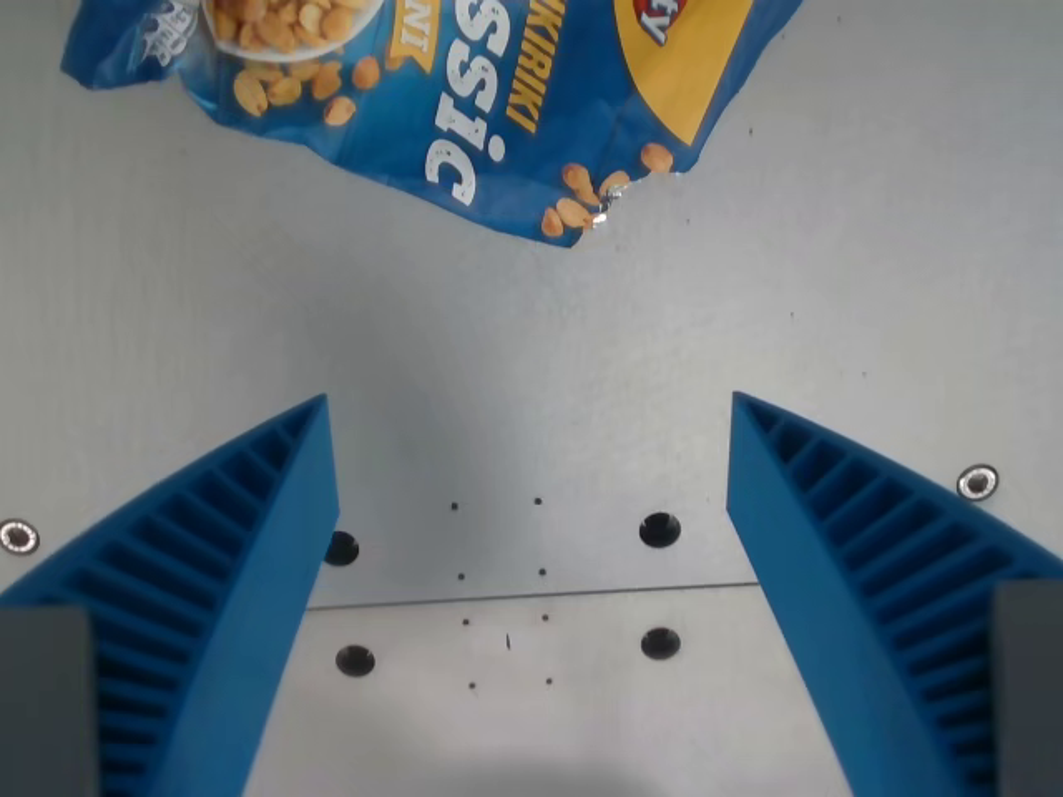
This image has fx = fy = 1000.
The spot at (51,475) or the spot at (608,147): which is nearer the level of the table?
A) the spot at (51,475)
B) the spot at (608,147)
A

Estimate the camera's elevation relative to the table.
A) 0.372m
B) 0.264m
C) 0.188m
A

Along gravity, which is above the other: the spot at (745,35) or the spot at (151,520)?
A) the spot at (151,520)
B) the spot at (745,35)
A

